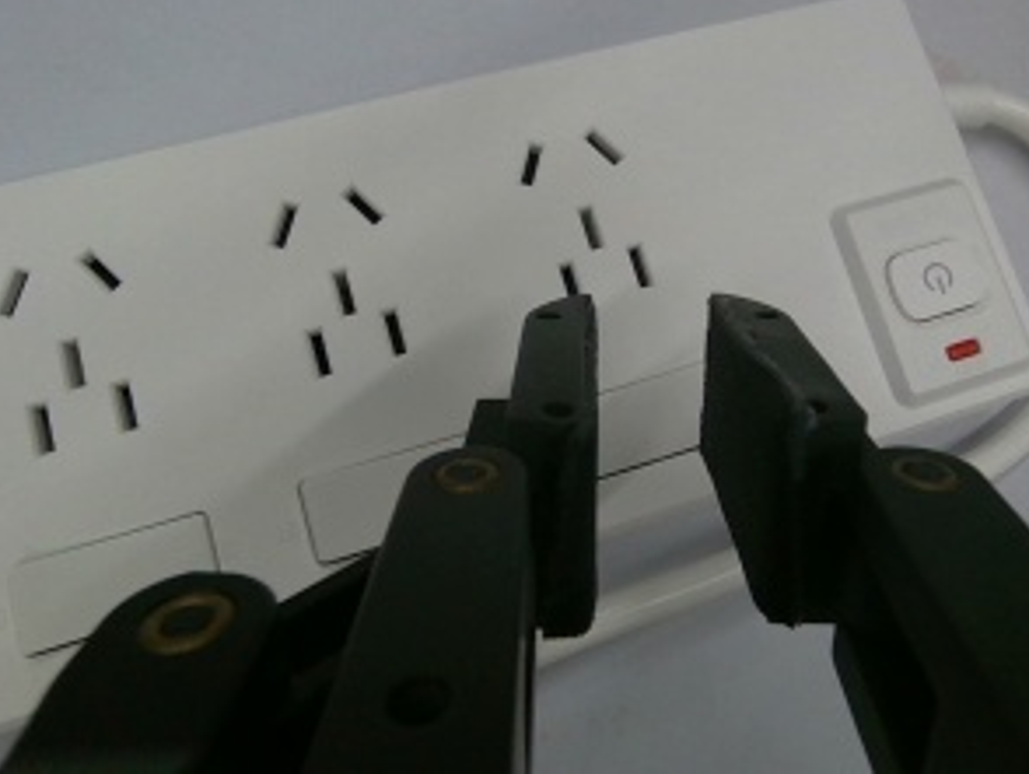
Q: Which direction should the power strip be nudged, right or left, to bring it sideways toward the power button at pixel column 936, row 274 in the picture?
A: Right
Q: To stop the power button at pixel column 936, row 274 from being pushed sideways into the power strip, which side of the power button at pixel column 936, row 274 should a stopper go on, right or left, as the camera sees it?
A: Left
